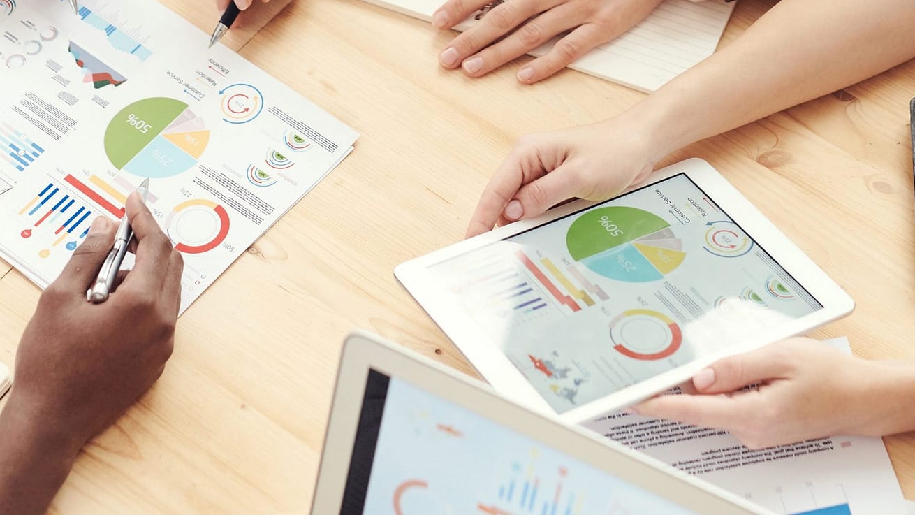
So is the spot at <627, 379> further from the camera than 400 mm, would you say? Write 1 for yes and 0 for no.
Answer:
1
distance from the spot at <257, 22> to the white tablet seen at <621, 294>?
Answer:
Roughly 305 mm.
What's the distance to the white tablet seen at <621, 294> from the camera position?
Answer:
Roughly 755 mm.
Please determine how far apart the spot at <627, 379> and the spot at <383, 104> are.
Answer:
Roughly 241 mm.
